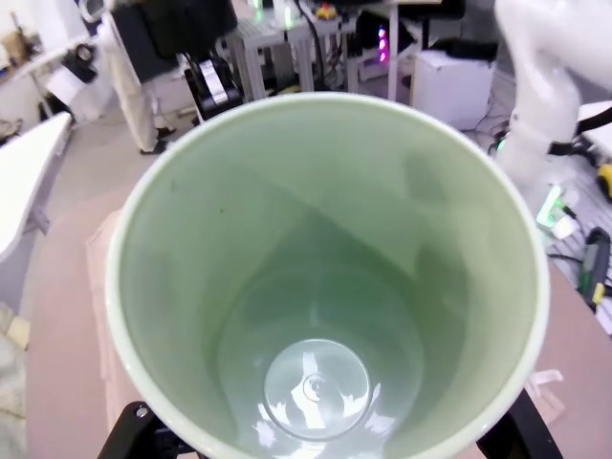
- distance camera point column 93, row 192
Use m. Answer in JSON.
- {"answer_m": 2.055}
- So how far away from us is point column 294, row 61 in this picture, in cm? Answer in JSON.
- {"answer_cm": 193.0}
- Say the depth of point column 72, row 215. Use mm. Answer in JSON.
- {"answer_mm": 446}
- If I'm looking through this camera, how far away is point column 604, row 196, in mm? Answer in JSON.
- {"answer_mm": 564}
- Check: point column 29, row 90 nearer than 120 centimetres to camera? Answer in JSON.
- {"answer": false}
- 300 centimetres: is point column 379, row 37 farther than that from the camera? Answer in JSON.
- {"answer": false}
